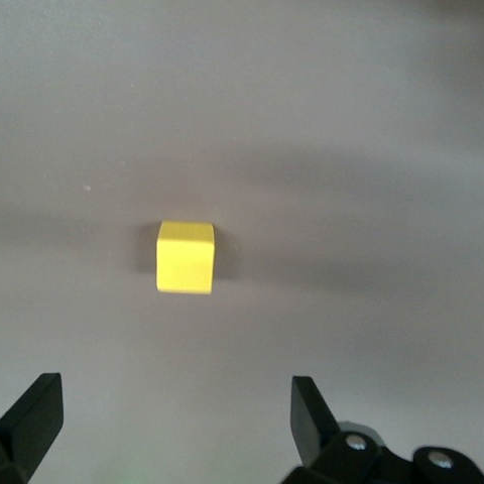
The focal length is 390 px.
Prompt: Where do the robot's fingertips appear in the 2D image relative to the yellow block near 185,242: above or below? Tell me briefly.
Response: The robot's fingertips appear below the yellow block near 185,242 in the 2D image.

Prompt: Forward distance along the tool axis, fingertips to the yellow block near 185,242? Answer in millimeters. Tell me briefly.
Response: Roughly 180 mm.

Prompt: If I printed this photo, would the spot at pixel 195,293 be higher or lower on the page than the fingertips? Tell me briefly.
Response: In the photo, the spot at pixel 195,293 appears higher than the fingertips.

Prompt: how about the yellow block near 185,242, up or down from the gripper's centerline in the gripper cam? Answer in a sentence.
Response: Head up to aim at the yellow block near 185,242.

